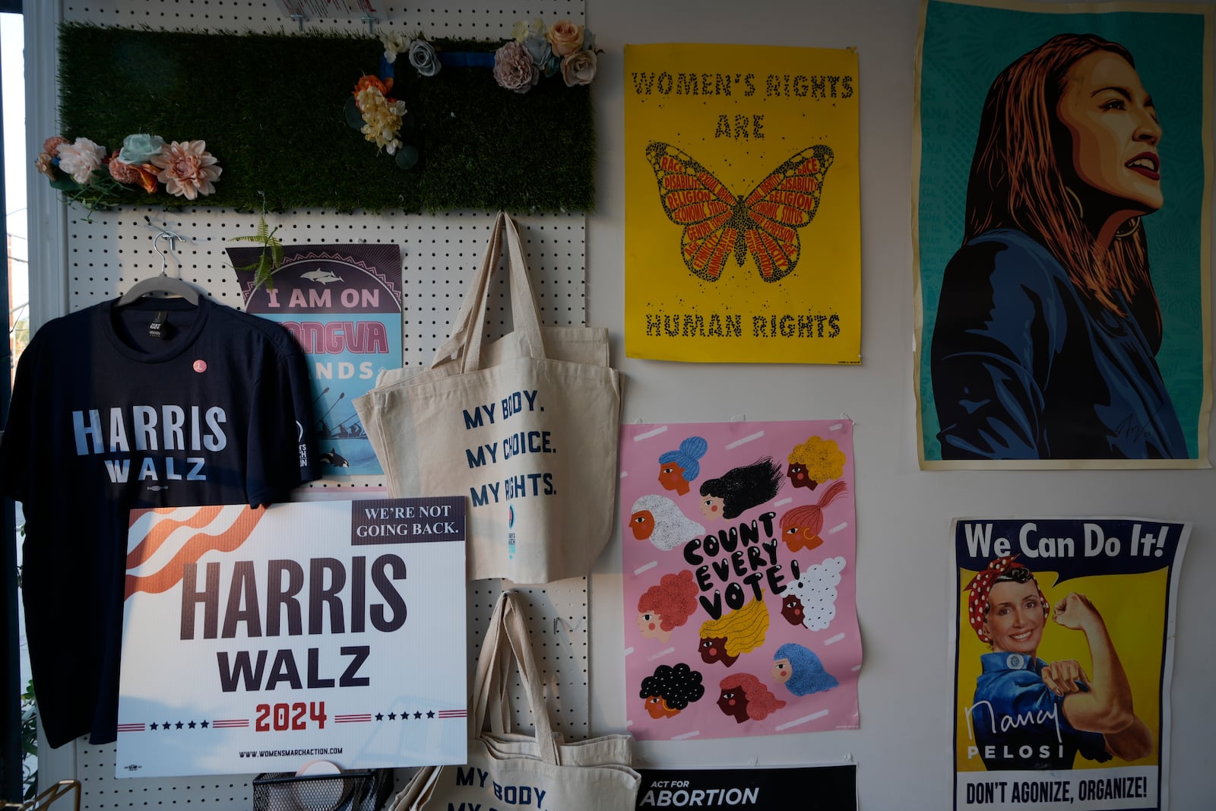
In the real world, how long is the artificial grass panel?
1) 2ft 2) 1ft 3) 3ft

3) 3ft

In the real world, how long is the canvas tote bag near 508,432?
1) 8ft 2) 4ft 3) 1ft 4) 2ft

4) 2ft

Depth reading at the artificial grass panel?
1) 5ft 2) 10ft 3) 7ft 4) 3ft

1) 5ft

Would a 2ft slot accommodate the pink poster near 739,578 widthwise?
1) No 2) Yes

2) Yes

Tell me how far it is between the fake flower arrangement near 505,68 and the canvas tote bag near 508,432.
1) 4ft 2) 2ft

2) 2ft

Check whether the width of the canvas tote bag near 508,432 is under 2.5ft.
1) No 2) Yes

2) Yes

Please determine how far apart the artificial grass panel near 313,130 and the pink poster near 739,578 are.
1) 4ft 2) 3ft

1) 4ft

